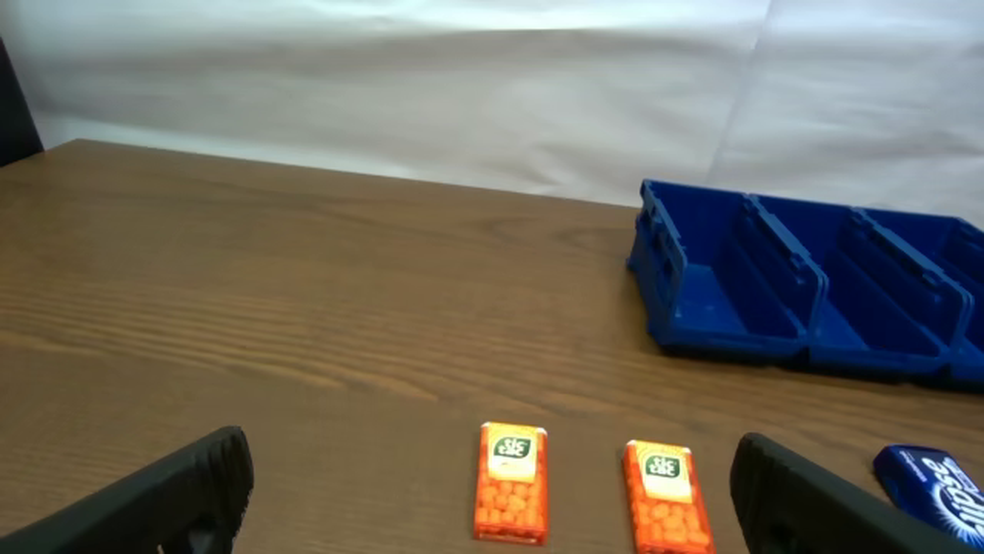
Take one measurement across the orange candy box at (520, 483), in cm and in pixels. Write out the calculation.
Physical size ≈ 3.6 cm
Endpoints: (478, 483), (546, 483)
Size in pixels = 546 − 478 = 68 px
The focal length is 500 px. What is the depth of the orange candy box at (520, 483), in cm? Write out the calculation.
Depth = focal length × physical size / size in pixels = 500 × 3.6 / 68 = 26.5 cm
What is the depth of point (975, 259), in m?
0.424
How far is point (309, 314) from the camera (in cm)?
38.5
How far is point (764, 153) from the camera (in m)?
0.550
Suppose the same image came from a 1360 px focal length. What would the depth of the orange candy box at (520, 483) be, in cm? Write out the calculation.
Depth = focal length × physical size / size in pixels = 1360 × 3.6 / 68 = 72.0 cm
